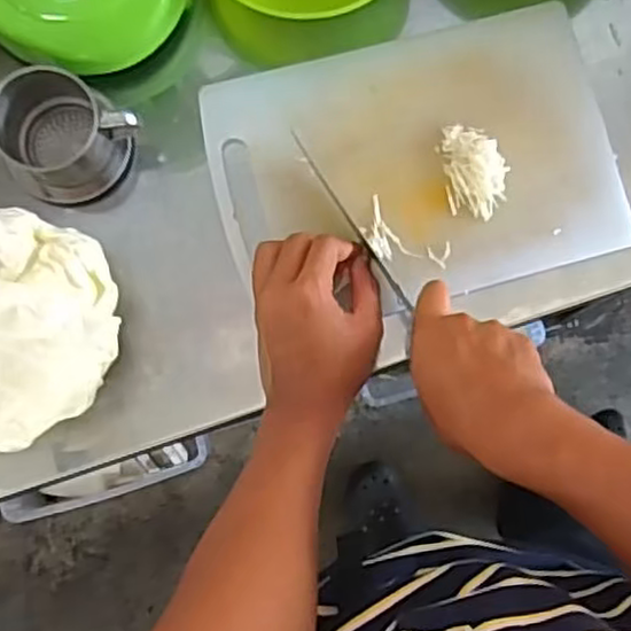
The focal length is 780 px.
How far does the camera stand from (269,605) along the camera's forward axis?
0.419m

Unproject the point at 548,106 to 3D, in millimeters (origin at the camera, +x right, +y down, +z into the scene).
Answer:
(186, -165, 607)

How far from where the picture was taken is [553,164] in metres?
0.597

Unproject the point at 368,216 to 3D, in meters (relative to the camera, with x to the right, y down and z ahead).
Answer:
(0.043, -0.075, 0.601)

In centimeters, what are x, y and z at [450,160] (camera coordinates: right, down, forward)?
(10.6, -11.9, 59.8)

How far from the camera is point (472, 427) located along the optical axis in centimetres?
46.8

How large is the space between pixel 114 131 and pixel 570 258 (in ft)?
1.172

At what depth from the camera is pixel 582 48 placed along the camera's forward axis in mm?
617

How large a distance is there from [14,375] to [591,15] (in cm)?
51.0

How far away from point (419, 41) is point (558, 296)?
0.762 ft

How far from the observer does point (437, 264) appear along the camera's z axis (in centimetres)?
59.3

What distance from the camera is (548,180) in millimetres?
595

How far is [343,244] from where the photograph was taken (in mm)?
561

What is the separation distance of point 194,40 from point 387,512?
85.7cm

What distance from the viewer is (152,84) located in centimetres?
66.4

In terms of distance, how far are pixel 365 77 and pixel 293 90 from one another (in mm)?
56

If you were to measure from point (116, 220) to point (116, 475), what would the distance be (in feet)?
2.067

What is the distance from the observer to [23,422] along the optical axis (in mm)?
528
